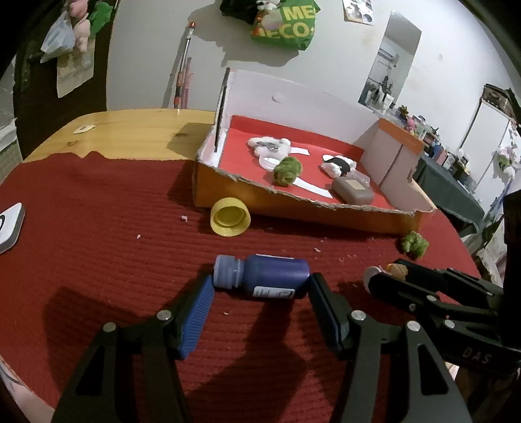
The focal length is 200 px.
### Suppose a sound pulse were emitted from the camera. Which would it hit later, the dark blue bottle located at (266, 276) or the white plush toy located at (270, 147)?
The white plush toy

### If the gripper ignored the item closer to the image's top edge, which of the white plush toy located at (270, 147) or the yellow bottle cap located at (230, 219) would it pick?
The yellow bottle cap

